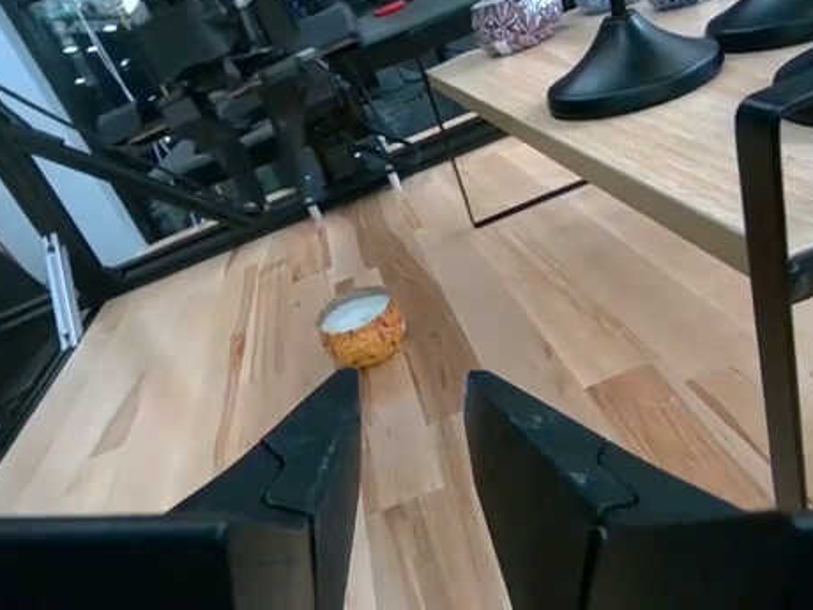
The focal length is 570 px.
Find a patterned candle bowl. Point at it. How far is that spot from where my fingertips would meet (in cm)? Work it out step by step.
Where the fingertips would meet: at (424, 392), depth ≈ 10.9 cm
Patterned candle bowl: at (516, 18), depth ≈ 39.5 cm
Ahead = object depth - fingertip depth = 39.5 - 10.9 = 28.6 cm
Right of the fingertips ≈ 9.2 cm
Down from the fingertips ≈ -21.0 cm
Straight-line distance = √(ahead² + right² + down²) = √(28.6² + 9.2² + (-21.0)²) = 36.7 cm
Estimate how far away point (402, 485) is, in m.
0.306
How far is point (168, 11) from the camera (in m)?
0.302
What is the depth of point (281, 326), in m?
0.516
